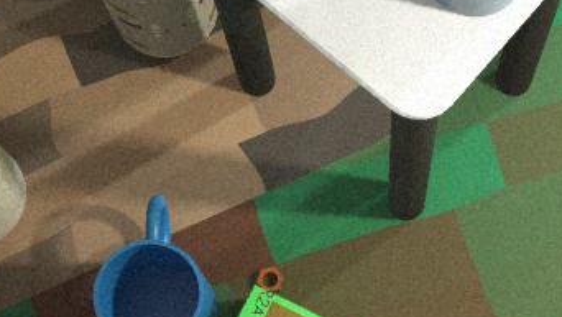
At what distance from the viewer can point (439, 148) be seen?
42.60 inches

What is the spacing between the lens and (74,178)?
3.583 feet

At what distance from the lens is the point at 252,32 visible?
3.160 feet

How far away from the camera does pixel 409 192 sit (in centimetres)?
98.1

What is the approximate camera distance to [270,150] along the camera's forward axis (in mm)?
1088

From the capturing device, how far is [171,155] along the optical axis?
3.582 feet

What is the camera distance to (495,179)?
3.525 ft

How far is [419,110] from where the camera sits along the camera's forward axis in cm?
79.5
